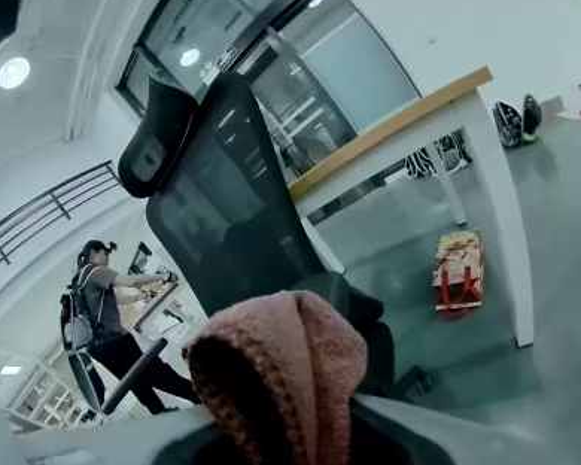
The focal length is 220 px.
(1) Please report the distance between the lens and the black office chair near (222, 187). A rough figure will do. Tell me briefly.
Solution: Roughly 45 cm from the viewpoint.
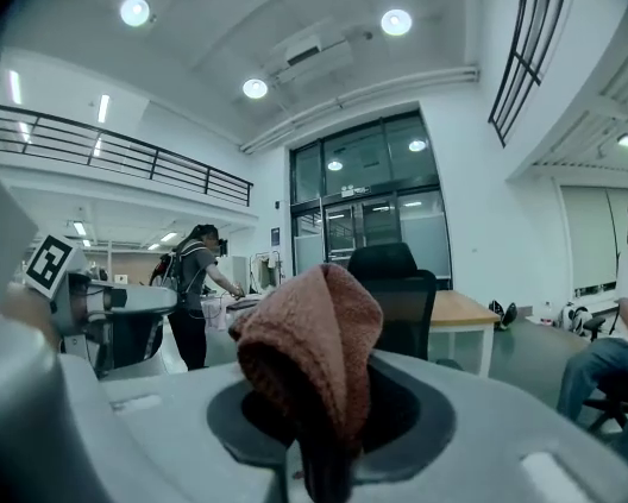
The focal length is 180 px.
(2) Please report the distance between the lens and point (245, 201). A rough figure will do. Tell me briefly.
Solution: Roughly 477 cm from the viewpoint.
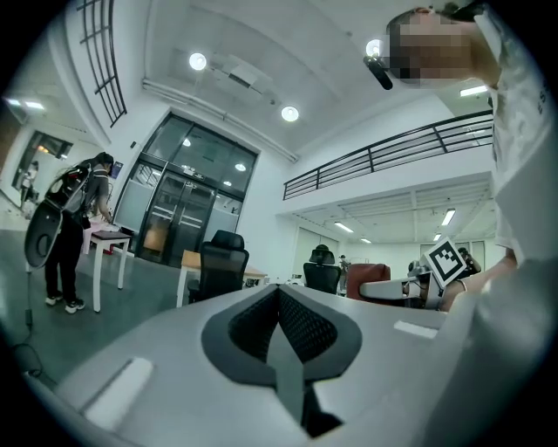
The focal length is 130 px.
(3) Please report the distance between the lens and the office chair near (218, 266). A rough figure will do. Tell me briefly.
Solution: Roughly 118 cm from the viewpoint.
